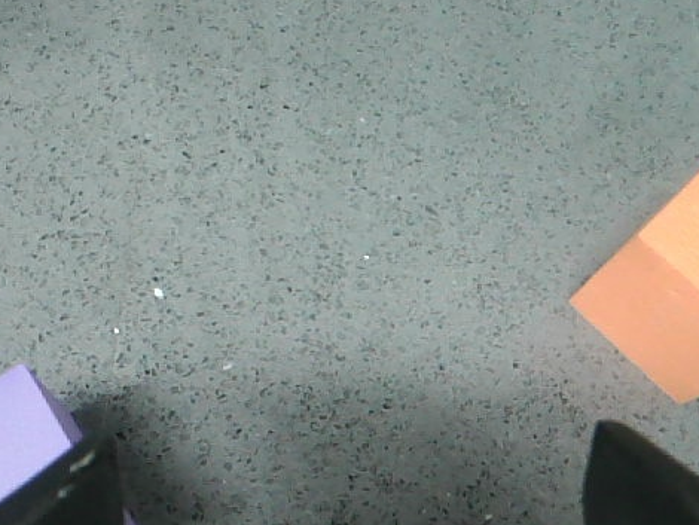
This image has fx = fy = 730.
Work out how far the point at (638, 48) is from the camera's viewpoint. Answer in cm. 37 centimeters
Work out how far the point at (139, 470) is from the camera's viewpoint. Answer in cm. 25 centimeters
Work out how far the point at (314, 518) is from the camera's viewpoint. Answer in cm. 26 centimeters
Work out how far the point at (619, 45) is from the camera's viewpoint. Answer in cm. 37 centimeters
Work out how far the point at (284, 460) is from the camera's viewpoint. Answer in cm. 26 centimeters
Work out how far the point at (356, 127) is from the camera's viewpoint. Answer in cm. 33 centimeters
